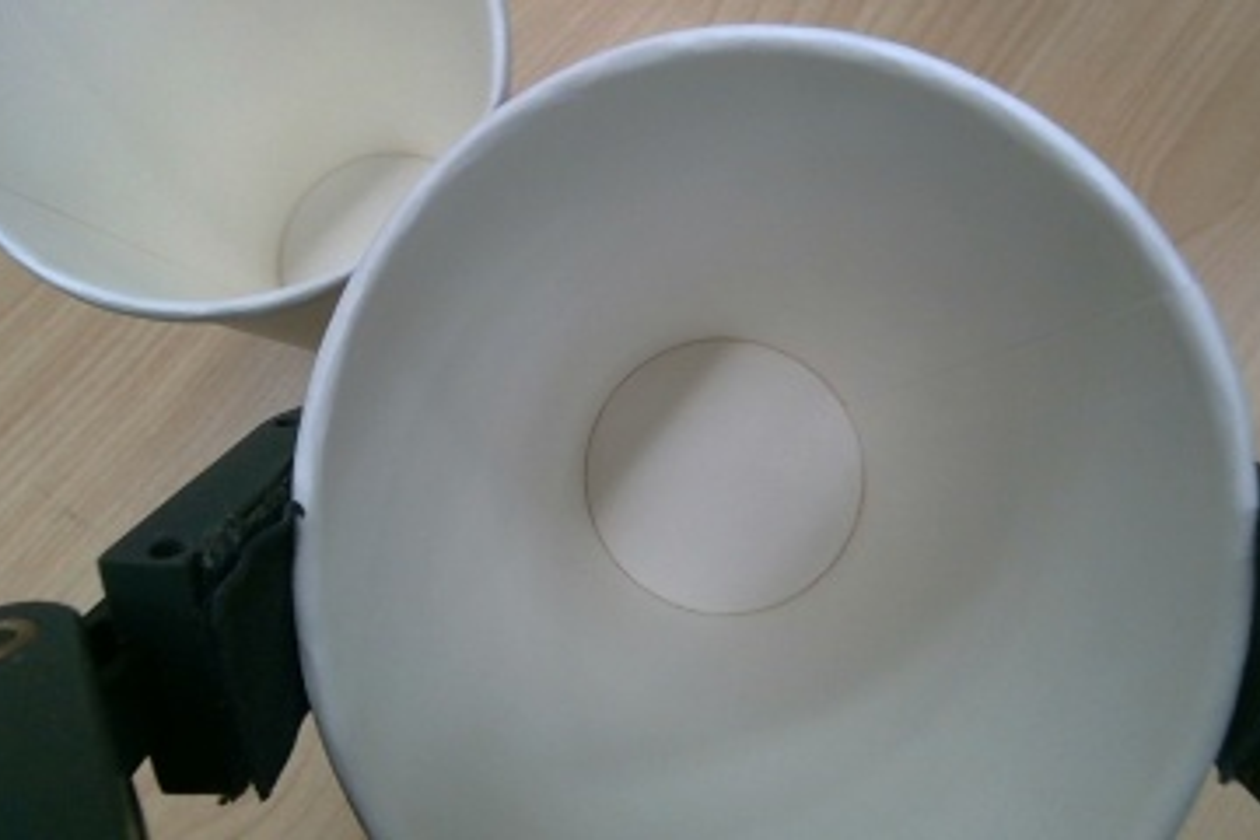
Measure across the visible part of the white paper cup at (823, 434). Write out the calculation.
Physical size ~ 8.4 cm
Edge pixels: (302, 434), (1247, 434)
Size in the image = 1247 - 302 = 945 px
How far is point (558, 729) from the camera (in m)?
0.094
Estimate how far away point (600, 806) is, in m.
0.087
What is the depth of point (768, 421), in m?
0.146
